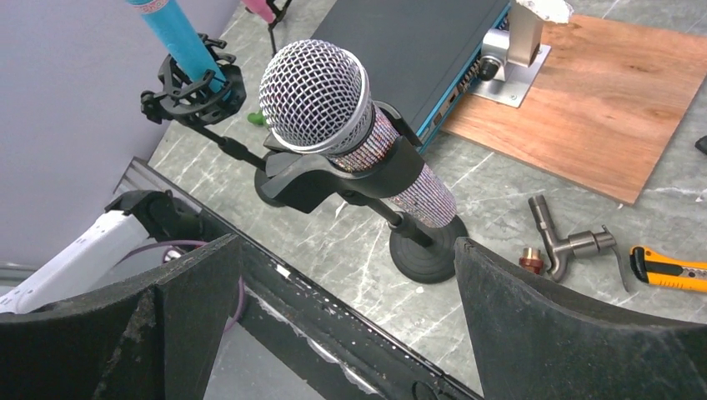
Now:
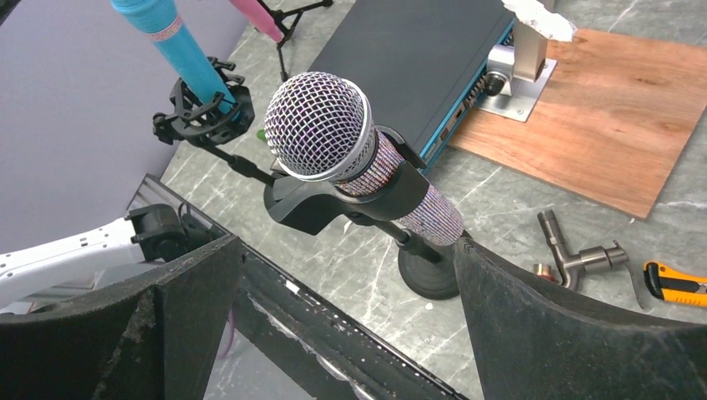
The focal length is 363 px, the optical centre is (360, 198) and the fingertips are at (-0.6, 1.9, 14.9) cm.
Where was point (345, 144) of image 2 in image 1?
[342, 114]
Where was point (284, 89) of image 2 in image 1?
[280, 56]
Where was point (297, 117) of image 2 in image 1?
[293, 85]
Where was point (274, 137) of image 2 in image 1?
[270, 105]
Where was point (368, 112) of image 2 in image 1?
[365, 82]
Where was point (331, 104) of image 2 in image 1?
[328, 72]
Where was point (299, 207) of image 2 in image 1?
[293, 184]
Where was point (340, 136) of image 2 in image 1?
[337, 105]
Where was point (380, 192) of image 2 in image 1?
[376, 168]
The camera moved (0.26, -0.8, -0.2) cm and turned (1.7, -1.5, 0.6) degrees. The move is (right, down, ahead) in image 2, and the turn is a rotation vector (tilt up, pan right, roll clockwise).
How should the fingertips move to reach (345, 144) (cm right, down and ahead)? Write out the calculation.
Same point in image 1: (342, 114)
Lens distortion: small
Corrected for the turn = (342, 114) rotated by (-1.7, 1.5, -0.6) degrees = (351, 125)
Parallax in y = 125 - 144 = -19 px
Pixels from centre = 125 - 198 = -73 px
Depth = (focal length * move down - pixels from centre * move ahead) / parallax = (363 * (-0.8) - (-73) * (-0.2)) / (-19) = (-290.4 - 14.6) / (-19) = -305 / (-19) = 16.1 cm
Right of the camera = (x - centre x) * depth / focal length = (345 - 360) * 16.1 / 363 = -0.7 cm
Down from the camera = (y - centre y) * depth / focal length = (144 - 198) * 16.1 / 363 = -2.4 cm
Offset = (right, down, depth) - fingertips = (-0.7, -2.4, 16.1) - (-0.6, 1.9, 14.9) = (-0.1, -4.3, 1.2) cm
Between the fingers? no
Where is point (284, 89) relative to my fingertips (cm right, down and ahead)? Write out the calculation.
Same point in image 1: (280, 56)
Lens distortion: small
Corrected for the turn = (280, 56) rotated by (-1.7, 1.5, -0.6) degrees = (289, 70)
Parallax in y = 70 - 89 = -19 px
Pixels from centre = 70 - 198 = -128 px
Depth = (focal length * move down - pixels from centre * move ahead) / parallax = (363 * (-0.8) - (-128) * (-0.2)) / (-19) = (-290.4 - 25.6) / (-19) = -316 / (-19) = 16.6 cm
Right of the camera = (x - centre x) * depth / focal length = (284 - 360) * 16.6 / 363 = -3.5 cm
Down from the camera = (y - centre y) * depth / focal length = (89 - 198) * 16.6 / 363 = -5.0 cm
Offset = (right, down, depth) - fingertips = (-3.5, -5.0, 16.6) - (-0.6, 1.9, 14.9) = (-2.9, -6.9, 1.7) cm
Between the fingers? no
